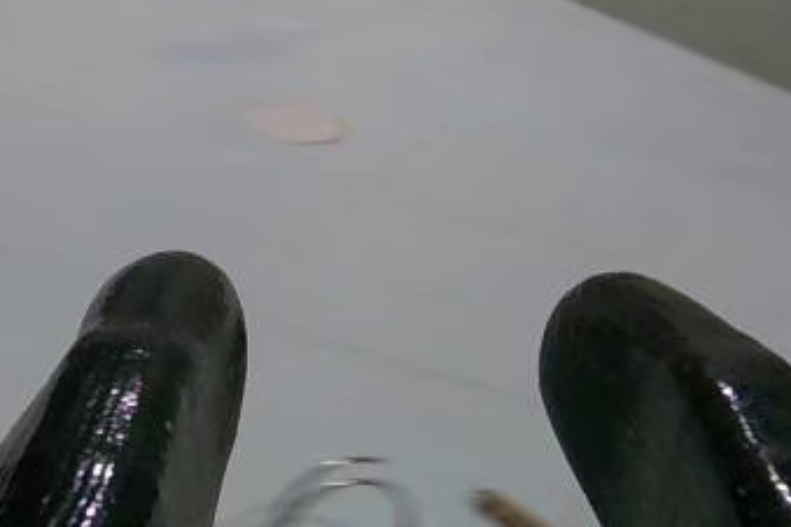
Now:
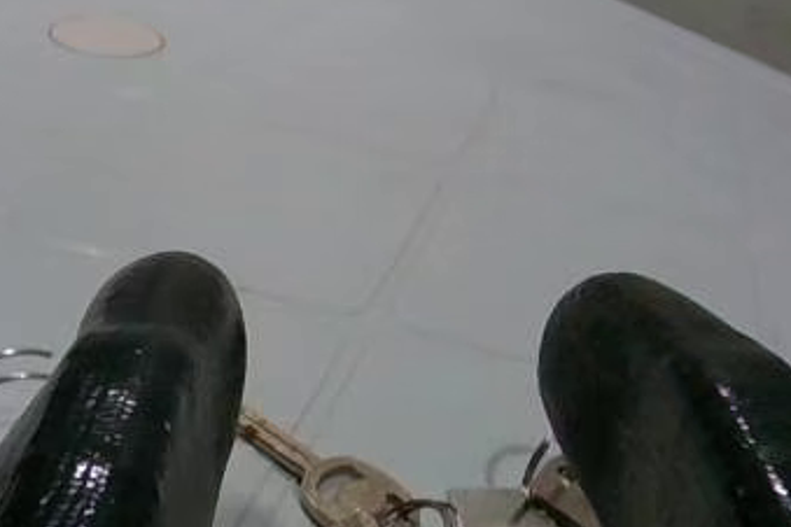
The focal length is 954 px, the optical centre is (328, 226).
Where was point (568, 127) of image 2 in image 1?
[746, 214]
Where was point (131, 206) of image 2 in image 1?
[353, 293]
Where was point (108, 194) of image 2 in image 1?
[328, 281]
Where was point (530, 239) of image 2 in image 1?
hidden
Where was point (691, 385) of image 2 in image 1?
on the gripper
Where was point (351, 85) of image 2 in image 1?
[525, 168]
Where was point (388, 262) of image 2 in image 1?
hidden
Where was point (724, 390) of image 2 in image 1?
on the gripper
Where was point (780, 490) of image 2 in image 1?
on the gripper
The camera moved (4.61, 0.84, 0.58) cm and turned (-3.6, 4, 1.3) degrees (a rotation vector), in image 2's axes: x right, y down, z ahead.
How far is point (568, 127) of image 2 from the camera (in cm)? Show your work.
Match in image 1: (746, 214)
Lens distortion: small
With the camera's turn undone = (746, 214) rotated by (3.6, -4, -1.3) degrees = (669, 147)
Parallax in x = 669 - 568 = 101 px
Pixels from centre = 669 - 328 = 341 px
Depth = (focal length * move right - pixels from centre * move ahead) / parallax = (954 * 4.61 - 341 * 0.58) / 101 = (4397.94 - 197.78) / 101 = 4200.16 / 101 = 41.6 cm
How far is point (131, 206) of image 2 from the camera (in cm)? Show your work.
Match in image 1: (353, 293)
Lens distortion: small
With the camera's turn undone = (353, 293) rotated by (3.6, -4, -1.3) degrees = (287, 233)
Parallax in x = 287 - 131 = 156 px
Pixels from centre = 287 - 328 = -41 px
Depth = (focal length * move right - pixels from centre * move ahead) / parallax = (954 * 4.61 - (-41) * 0.58) / 156 = (4397.94 - (-23.78)) / 156 = 4421.72 / 156 = 28.3 cm
